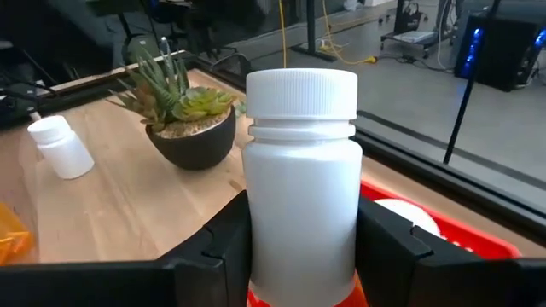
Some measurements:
Prompt: Tell me the width of the round white cap at column 293, row 93 in the real world. (Unit: meters)
Response: 0.013 m, roughly.

